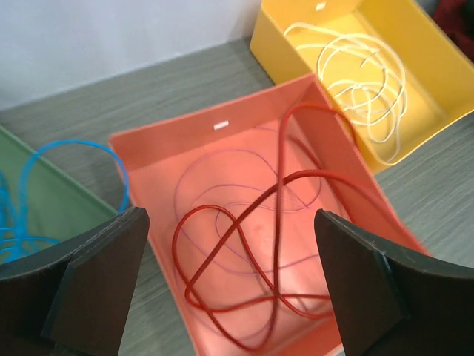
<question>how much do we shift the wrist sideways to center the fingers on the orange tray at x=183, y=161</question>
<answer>The lateral shift required before the jaws line up with the orange tray at x=183, y=161 is 4.7cm to the left.</answer>
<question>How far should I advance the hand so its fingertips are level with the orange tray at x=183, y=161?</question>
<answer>The along-axis distance from the fingertips to the orange tray at x=183, y=161 works out to 10.8cm.</answer>
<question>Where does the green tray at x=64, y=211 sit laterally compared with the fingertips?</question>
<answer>The off-center distance of the green tray at x=64, y=211 from the gripper centerline is 13.9cm to the left.</answer>
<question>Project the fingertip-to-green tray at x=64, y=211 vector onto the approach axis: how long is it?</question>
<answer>Only counting the approach direction, the green tray at x=64, y=211 is forward of the fingertip plane by 5.2cm.</answer>
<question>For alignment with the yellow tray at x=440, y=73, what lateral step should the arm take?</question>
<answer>Lining my fingers up with the yellow tray at x=440, y=73 takes a sideways move of 24.4cm to the right.</answer>
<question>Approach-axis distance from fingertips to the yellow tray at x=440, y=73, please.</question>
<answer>Measured along the approach axis, the fingertips are short of the yellow tray at x=440, y=73 by 22.9cm.</answer>
